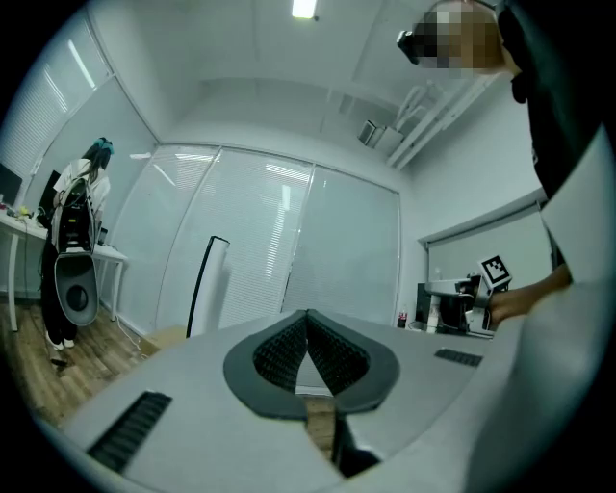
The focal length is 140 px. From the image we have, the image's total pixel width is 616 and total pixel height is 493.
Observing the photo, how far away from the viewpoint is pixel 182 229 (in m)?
1.131

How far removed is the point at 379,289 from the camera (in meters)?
1.323

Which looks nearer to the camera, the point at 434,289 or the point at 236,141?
the point at 434,289

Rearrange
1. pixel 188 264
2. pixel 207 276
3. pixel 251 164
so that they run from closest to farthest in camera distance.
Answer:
pixel 207 276 < pixel 188 264 < pixel 251 164

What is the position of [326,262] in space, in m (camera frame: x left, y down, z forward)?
(-0.177, 0.170, 1.299)

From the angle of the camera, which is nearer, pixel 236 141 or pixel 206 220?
pixel 206 220

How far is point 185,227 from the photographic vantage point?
3.743 feet

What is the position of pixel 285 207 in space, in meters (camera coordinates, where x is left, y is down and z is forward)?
(0.208, -0.345, 1.351)

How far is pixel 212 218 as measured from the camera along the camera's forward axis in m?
1.211

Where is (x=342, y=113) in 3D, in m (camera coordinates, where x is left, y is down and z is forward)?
(-0.564, -2.110, 1.842)

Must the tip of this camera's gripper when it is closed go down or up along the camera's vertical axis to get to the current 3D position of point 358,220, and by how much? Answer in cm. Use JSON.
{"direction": "up", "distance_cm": 28.8}

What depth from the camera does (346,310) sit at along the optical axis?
122.8 centimetres

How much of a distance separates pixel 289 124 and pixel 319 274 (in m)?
1.904

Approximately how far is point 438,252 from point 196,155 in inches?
118.07

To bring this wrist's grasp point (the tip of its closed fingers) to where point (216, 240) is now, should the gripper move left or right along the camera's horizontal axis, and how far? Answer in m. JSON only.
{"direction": "left", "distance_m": 0.639}

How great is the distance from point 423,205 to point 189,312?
8.961ft

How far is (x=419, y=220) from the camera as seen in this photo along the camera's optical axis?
1.523 m

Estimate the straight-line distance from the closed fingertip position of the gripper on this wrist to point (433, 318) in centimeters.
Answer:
31.1

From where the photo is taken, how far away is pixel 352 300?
1.256 metres

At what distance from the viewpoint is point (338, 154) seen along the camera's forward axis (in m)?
1.596

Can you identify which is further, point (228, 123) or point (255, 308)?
point (228, 123)

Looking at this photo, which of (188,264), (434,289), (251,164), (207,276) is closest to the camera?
(434,289)

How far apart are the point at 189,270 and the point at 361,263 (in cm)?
160.1

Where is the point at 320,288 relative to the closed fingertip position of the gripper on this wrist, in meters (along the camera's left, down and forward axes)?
(-0.113, 0.341, 1.129)

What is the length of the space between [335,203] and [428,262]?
1.370 metres

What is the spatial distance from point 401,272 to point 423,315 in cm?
49.5

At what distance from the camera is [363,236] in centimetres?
141.6
